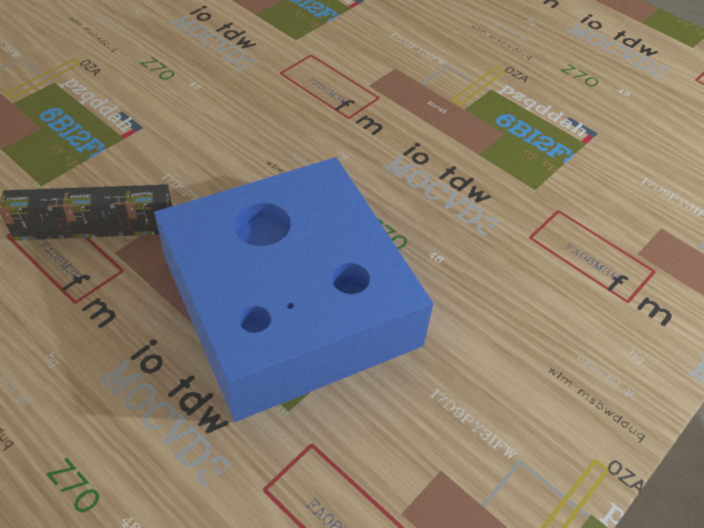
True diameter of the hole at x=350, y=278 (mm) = 30
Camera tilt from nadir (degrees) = 38
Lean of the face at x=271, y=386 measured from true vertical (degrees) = 0
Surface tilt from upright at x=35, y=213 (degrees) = 0
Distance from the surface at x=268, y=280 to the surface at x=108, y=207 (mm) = 171
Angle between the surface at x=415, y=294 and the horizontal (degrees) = 0
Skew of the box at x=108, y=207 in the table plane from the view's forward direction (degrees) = 81
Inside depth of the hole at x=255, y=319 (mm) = 18
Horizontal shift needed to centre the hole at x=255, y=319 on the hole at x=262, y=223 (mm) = 93
